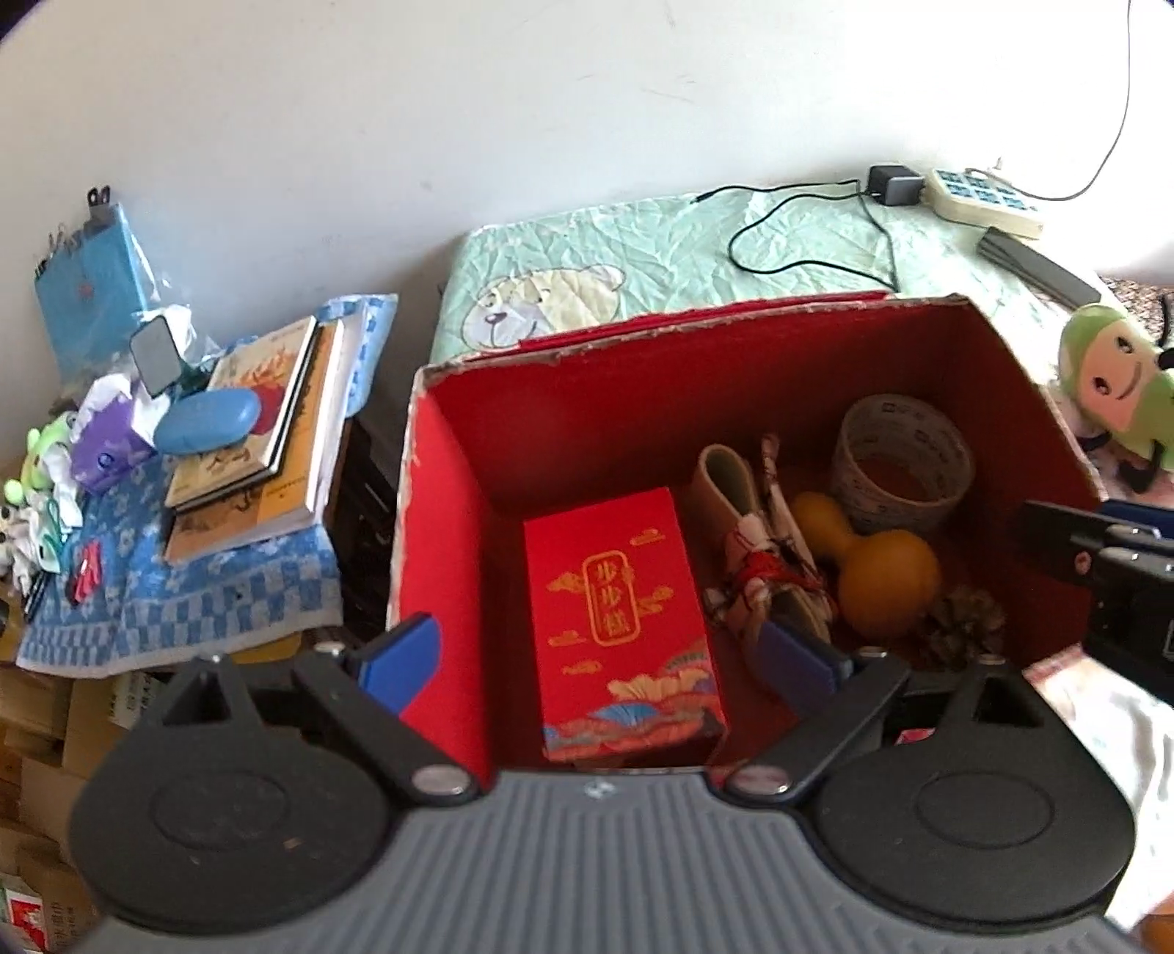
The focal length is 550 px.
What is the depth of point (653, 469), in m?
0.330
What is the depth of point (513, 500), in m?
0.341
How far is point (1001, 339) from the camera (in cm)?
21.5
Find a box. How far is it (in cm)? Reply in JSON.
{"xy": [621, 641], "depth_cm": 24.9}
